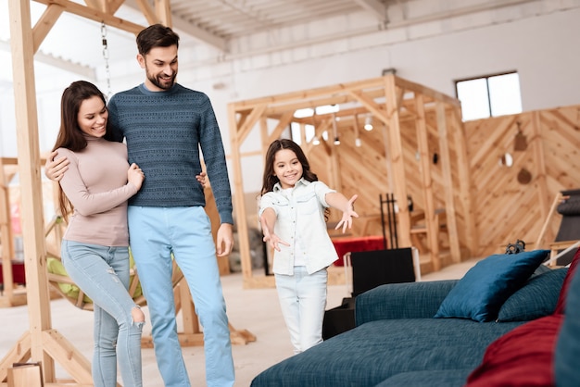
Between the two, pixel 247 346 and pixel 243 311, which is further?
pixel 243 311

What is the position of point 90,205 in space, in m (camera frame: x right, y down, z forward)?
(-0.82, 0.05, 2.98)

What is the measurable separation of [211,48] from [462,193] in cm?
582

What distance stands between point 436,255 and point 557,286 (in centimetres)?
687

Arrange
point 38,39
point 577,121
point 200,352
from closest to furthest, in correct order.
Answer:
1. point 38,39
2. point 200,352
3. point 577,121

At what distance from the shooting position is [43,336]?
3.93 meters

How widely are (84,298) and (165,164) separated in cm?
231

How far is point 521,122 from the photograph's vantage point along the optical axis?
1089 centimetres

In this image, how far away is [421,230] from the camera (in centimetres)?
1048

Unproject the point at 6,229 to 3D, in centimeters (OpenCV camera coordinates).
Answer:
(-383, 48, 984)

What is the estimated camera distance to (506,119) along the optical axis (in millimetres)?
10984

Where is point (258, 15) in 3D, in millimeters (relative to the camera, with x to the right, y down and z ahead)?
(-565, -3153, 12859)

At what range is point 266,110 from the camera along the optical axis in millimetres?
9938

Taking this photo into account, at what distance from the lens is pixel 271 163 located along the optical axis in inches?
145

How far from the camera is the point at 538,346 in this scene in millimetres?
1698

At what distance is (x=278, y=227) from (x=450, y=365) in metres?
1.43

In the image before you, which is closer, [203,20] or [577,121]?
[577,121]

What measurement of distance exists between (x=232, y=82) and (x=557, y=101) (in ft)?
19.7

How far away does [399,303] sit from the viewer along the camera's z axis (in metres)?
3.31

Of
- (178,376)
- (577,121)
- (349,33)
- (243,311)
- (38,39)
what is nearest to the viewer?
(178,376)

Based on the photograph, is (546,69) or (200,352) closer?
(200,352)

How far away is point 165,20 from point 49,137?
35.1 ft

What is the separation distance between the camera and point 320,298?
3418mm
